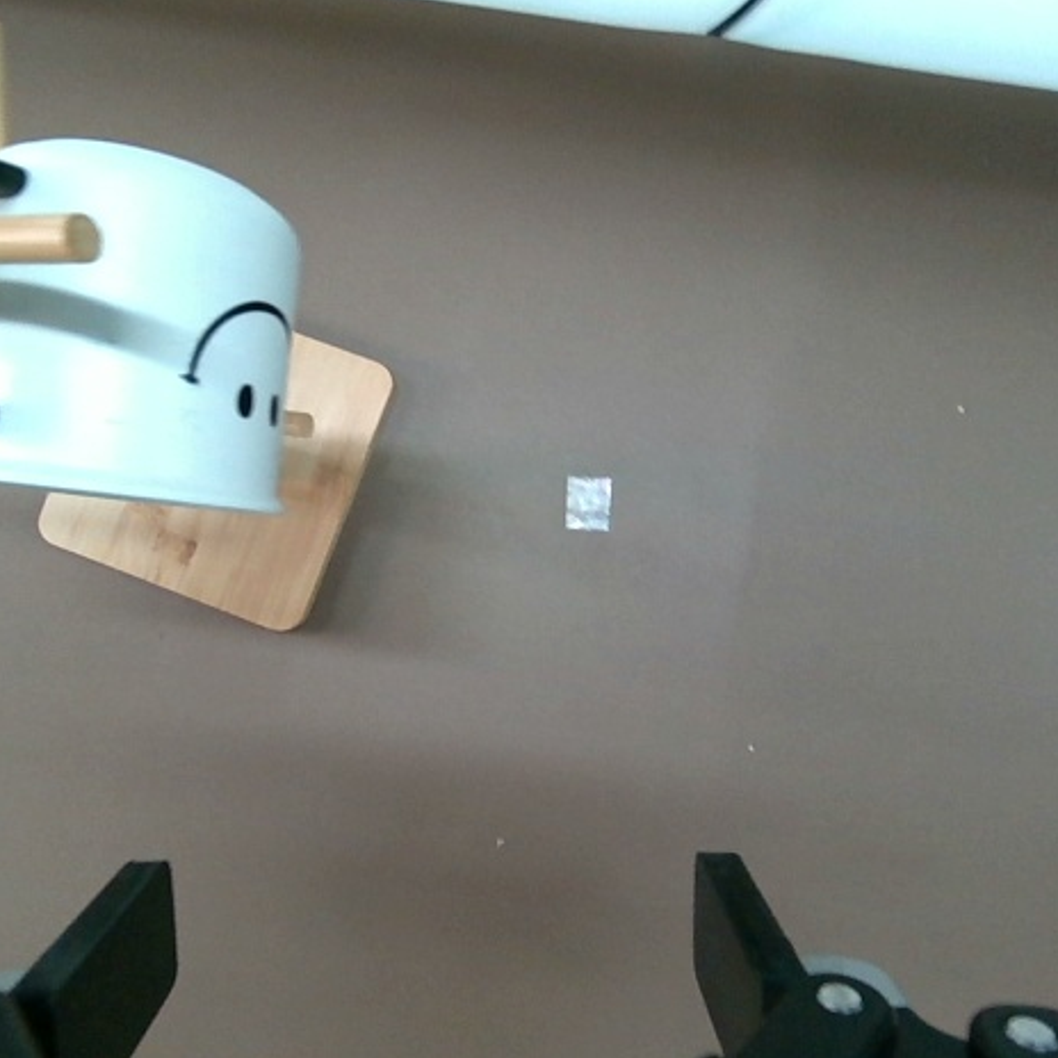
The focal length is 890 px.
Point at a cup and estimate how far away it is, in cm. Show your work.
Position in the image: (119, 375)
Edges: (36, 485), (71, 140)
Size in the image = √((71 − 36)² + (485 − 140)²) = 347 px
True size ≈ 8.6 cm
Distance = focal length × true size / size in the image = 890 × 8.6 / 347 = 22.1 cm
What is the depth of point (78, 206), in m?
0.215
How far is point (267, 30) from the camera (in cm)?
52.1
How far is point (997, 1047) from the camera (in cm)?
9.3
